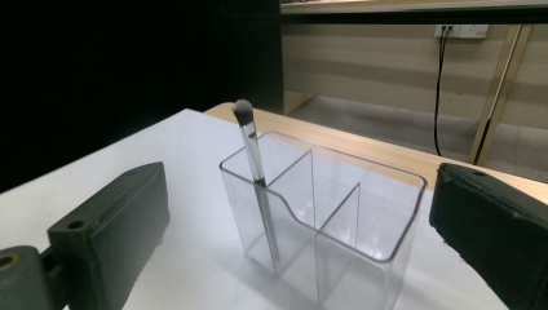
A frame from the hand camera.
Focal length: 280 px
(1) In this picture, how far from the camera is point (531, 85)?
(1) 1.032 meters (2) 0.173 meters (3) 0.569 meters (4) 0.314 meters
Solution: (1) 1.032 meters
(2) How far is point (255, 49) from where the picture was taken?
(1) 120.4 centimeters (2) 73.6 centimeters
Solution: (1) 120.4 centimeters
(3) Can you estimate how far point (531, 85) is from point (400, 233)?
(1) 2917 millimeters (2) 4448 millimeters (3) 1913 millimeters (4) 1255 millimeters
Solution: (4) 1255 millimeters
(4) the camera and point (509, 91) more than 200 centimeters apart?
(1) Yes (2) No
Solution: (2) No
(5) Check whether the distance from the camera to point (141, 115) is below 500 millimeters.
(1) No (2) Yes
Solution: (1) No
